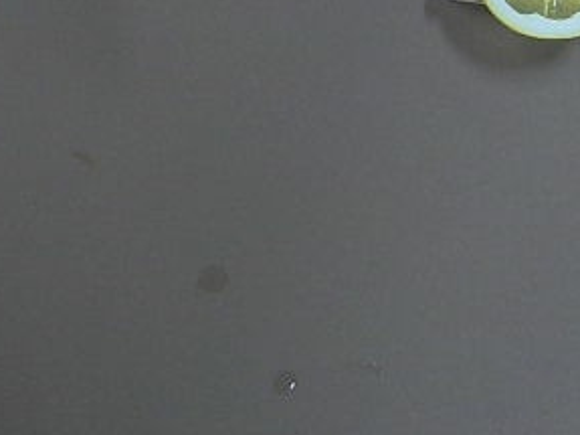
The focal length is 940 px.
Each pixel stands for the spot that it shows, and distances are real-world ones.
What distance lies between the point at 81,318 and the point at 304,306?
8.0 centimetres

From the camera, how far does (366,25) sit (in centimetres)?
34.7

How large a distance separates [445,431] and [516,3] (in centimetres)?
16.0

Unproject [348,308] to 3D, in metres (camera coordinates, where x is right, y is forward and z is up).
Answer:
(0.022, 0.352, -0.033)

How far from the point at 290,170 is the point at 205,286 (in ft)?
0.171

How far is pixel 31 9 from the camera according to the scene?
33.7 centimetres

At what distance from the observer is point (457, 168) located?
1.155 ft

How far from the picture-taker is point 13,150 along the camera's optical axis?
1.113ft

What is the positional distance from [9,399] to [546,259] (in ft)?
0.665

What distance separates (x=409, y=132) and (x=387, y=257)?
0.048 metres

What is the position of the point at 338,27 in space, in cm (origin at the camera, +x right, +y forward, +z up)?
(1.8, 34.6, 7.1)

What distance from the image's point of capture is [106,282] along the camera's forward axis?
1.130 ft

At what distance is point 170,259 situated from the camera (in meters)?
0.346

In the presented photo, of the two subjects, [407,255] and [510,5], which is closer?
[510,5]

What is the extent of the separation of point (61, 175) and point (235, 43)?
0.258ft

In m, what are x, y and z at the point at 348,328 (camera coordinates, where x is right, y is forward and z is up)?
(0.022, 0.352, -0.041)

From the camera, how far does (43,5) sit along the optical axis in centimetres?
33.7

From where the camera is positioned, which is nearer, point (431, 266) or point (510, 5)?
point (510, 5)

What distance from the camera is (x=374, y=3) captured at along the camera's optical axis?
0.346 m

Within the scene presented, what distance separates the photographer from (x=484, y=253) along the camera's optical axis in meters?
0.355
